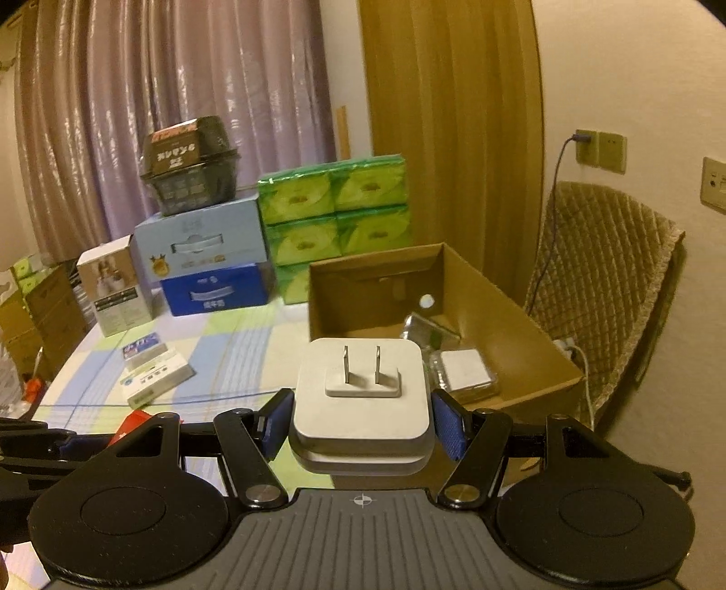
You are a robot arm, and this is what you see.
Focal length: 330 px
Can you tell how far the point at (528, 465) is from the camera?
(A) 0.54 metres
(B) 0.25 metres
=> B
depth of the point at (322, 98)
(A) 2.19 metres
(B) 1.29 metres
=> B
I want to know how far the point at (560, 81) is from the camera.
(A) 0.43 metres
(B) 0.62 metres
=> B
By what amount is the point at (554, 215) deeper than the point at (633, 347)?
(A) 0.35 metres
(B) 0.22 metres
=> B
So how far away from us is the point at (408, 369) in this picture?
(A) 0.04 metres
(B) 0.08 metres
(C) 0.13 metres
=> C
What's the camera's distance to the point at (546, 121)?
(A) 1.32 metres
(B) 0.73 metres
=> B
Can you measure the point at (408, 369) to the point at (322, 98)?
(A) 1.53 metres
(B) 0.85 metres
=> A
